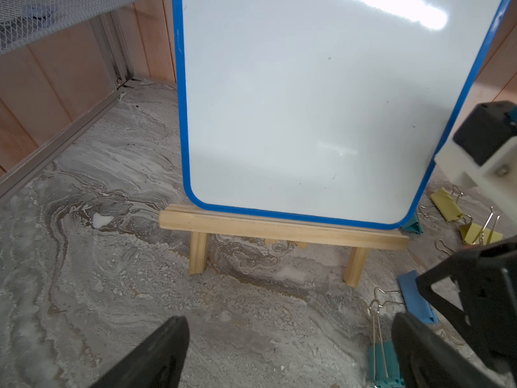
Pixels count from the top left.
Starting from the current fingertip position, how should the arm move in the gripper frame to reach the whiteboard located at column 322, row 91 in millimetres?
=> right 23 millimetres, then up 82 millimetres, then forward 110 millimetres
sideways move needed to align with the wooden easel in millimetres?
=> left 89 millimetres
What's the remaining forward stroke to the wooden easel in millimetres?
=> 89 millimetres
